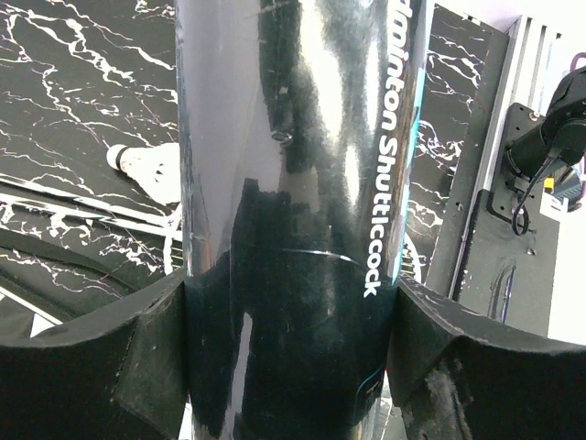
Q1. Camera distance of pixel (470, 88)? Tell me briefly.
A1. The estimated depth of pixel (470, 88) from the camera is 0.536 meters.

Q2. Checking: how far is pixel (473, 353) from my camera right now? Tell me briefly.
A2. Along the camera's viewing axis, pixel (473, 353) is 0.068 meters out.

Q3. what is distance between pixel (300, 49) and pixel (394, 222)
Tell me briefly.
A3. The actual distance between pixel (300, 49) and pixel (394, 222) is close to 0.046 meters.

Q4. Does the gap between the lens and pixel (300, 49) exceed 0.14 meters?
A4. no

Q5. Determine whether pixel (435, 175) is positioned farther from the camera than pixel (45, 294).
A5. yes

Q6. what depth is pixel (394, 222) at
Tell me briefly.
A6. From the viewpoint of this photo, pixel (394, 222) is 0.090 meters away.

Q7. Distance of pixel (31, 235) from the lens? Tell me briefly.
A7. The distance between the lens and pixel (31, 235) is 0.345 meters.

